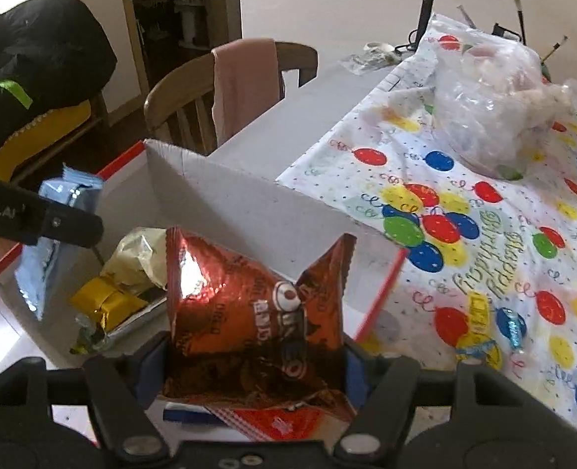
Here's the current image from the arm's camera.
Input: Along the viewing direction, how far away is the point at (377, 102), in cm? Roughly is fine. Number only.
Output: 59
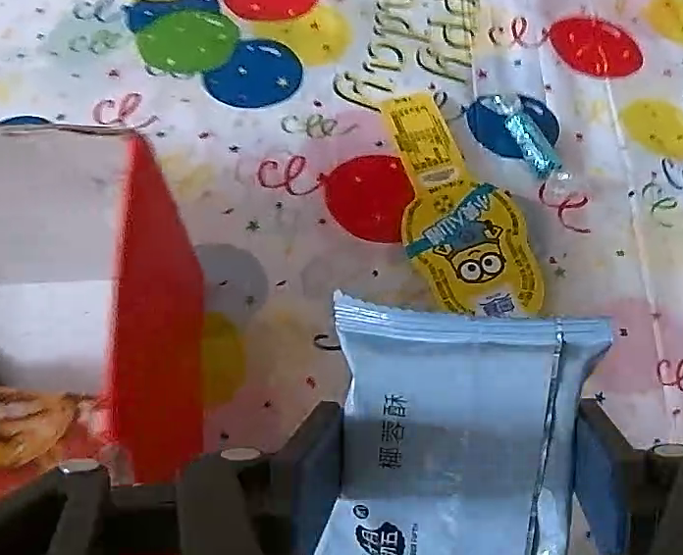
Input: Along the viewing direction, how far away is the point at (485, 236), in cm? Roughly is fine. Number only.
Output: 30
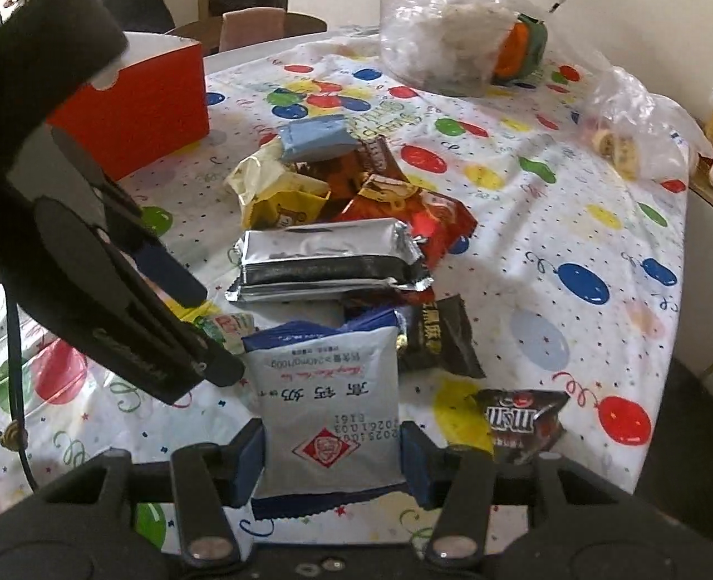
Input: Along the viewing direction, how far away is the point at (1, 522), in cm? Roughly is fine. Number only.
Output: 4
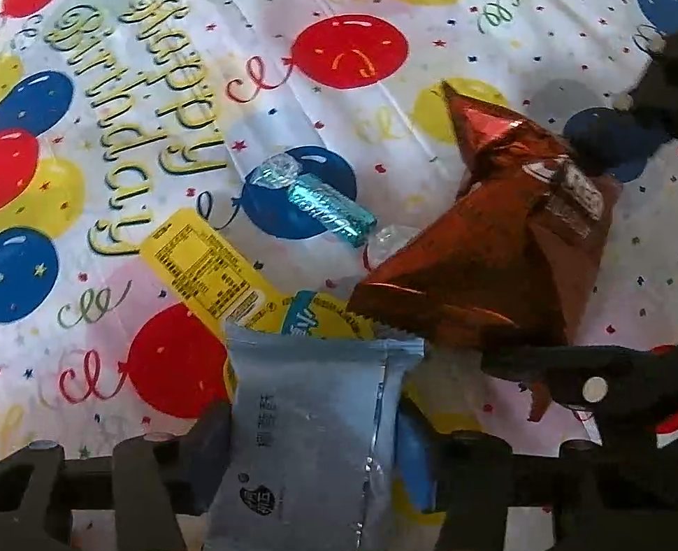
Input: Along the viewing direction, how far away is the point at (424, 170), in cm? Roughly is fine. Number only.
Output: 20
